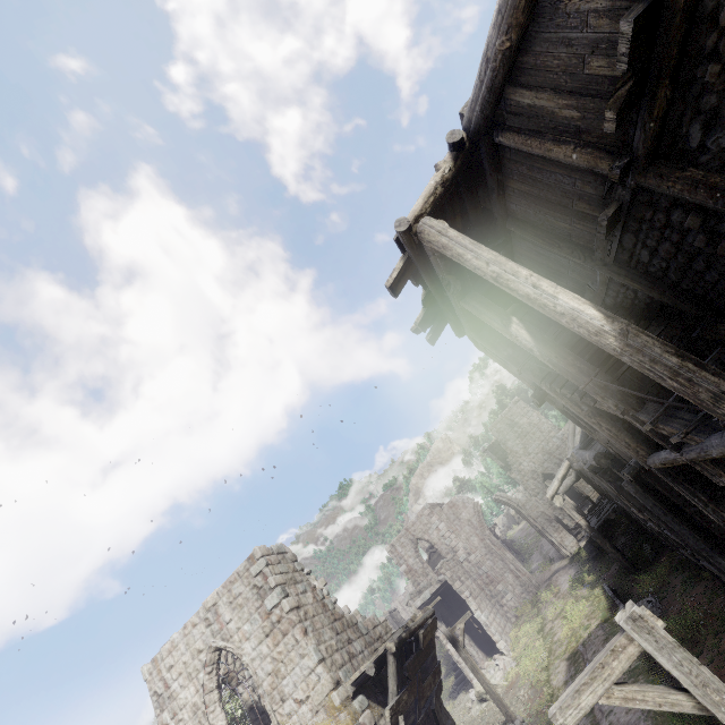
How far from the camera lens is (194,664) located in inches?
485

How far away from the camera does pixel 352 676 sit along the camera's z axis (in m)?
10.9

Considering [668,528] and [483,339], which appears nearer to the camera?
[483,339]

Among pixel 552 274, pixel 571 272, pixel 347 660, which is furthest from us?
pixel 347 660

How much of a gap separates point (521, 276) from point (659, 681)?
14395 mm

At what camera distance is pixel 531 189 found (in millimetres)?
6934

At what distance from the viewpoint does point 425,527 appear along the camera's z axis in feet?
110

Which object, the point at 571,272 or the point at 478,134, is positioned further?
the point at 571,272

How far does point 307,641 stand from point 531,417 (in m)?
27.9

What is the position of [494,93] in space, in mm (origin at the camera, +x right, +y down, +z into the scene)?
(2015, -4108, 5535)

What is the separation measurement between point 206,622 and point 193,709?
2357mm

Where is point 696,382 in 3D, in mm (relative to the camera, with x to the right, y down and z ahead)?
(3636, 216, 3951)

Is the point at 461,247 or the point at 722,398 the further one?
the point at 461,247

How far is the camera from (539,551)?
37562 millimetres

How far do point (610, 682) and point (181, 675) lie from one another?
14266 millimetres

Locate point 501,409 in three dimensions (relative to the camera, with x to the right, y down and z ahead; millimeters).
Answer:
(29979, 10156, 78312)

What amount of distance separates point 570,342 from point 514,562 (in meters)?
28.1

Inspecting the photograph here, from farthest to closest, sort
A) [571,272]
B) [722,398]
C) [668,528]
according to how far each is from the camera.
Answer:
[668,528] → [571,272] → [722,398]

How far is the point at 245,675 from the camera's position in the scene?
1536 centimetres

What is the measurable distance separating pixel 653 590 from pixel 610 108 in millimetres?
19272

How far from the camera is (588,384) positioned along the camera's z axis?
255 inches

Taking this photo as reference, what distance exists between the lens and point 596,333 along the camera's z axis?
462cm

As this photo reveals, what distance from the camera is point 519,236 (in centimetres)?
866
